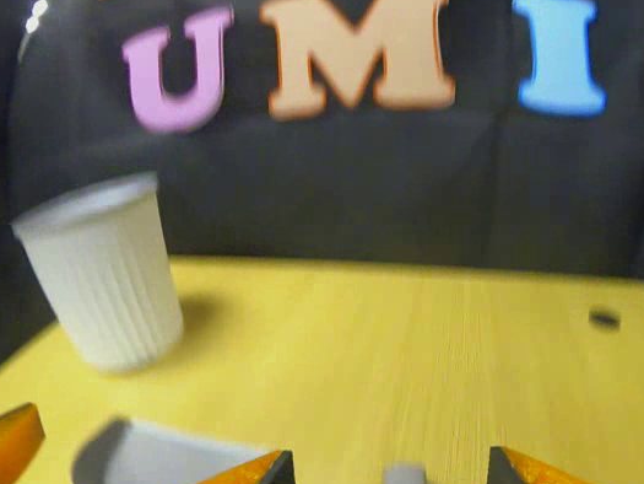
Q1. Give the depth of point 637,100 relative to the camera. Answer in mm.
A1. 462

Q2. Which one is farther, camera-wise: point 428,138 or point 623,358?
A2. point 428,138

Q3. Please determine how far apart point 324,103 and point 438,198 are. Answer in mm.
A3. 248

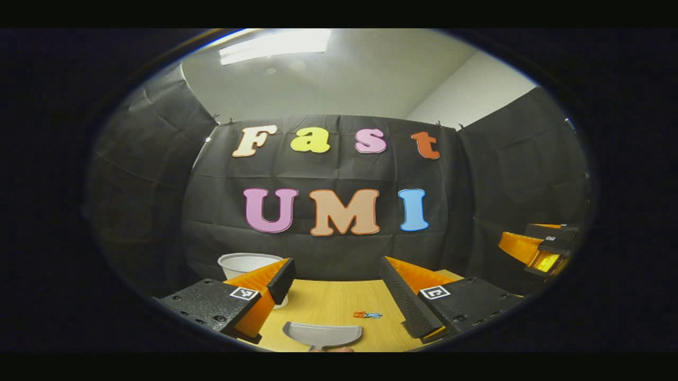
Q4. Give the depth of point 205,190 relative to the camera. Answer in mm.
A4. 589

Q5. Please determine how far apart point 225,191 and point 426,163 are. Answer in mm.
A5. 869

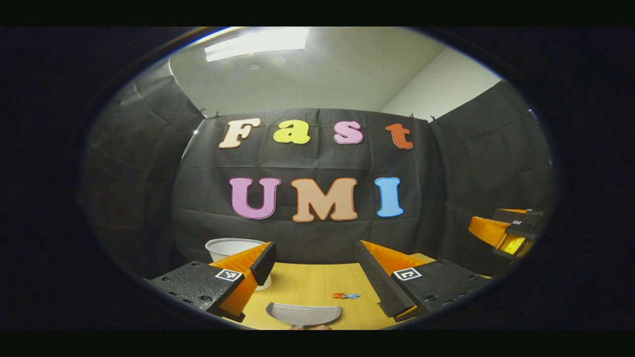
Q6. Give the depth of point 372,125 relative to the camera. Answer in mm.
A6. 674

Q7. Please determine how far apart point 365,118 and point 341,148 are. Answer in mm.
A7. 238

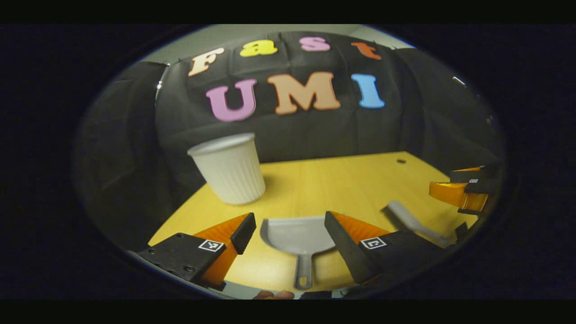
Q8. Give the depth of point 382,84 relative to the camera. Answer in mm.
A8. 421

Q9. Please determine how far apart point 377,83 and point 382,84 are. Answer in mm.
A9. 27

